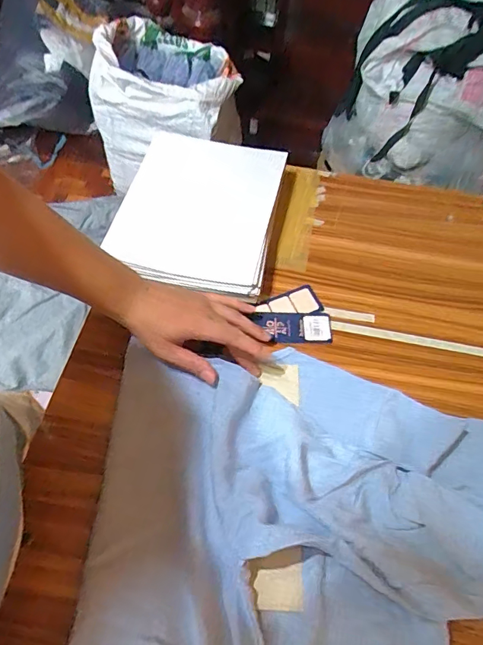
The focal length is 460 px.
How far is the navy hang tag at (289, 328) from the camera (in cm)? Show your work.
Endpoints: (251, 321), (329, 321)
Real size: about 10.0 cm
Apparent size = 329 - 251 = 78 px
Distance = focal length * real size / apparent size = 460 * 10.0 / 78 = 59.0 cm
